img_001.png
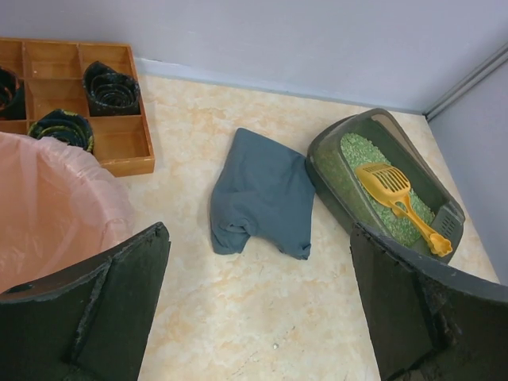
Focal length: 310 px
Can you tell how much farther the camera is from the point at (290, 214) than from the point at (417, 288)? 48.9 centimetres
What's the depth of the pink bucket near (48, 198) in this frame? 28.9 centimetres
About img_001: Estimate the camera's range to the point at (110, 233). 24.6 centimetres
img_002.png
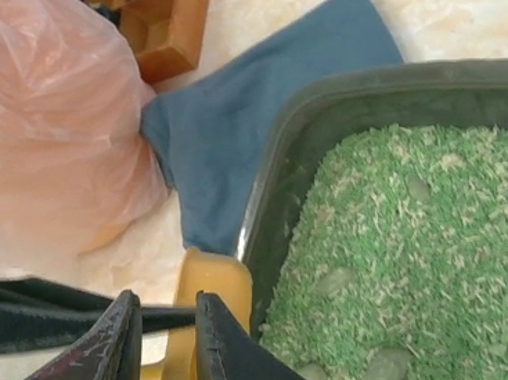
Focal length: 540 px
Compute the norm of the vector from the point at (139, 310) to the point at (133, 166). 37.9 centimetres
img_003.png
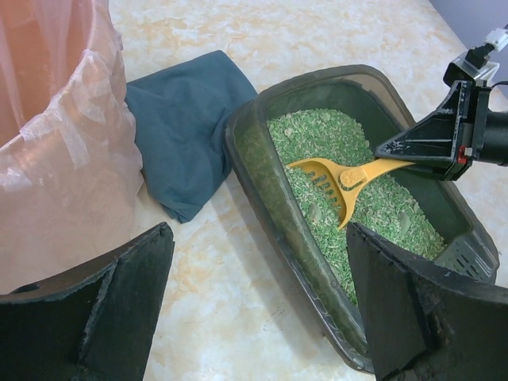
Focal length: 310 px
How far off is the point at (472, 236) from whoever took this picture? 37.6 centimetres
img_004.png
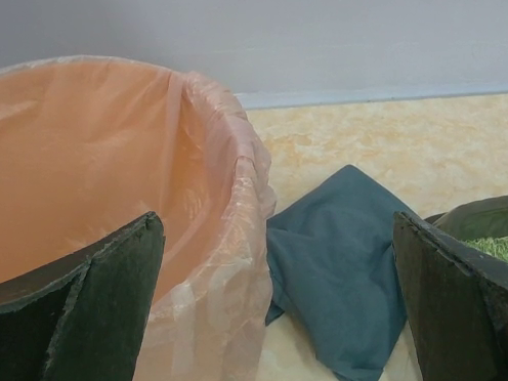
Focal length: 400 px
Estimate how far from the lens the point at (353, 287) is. 42.6 centimetres
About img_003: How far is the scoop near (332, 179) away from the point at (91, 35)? 29.1 centimetres
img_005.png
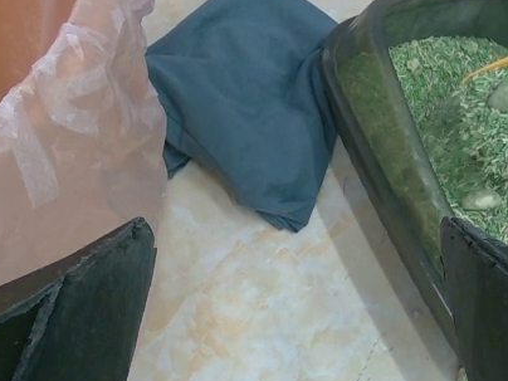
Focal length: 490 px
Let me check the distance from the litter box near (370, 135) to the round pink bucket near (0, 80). 25.3 centimetres
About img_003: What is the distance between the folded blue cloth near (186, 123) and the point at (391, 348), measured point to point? 35.1 centimetres
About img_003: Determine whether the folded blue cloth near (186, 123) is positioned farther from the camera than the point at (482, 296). Yes
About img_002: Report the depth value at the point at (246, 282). 21.5 centimetres
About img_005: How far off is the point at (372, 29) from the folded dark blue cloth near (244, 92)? 11.9 centimetres
